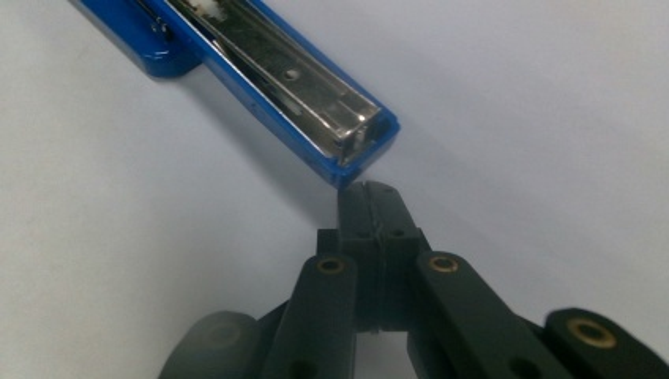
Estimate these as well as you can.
Could you estimate how far the spot at 515,161 is from the camera?

5.1 inches

If I'm looking through this camera, how far away is the spot at 46,82?

5.1 inches

Straight-line distance, the spot at 515,29 to the spot at 46,82?

7.6 inches

What's the distance from my viewpoint to the spot at 504,213?

4.8 inches

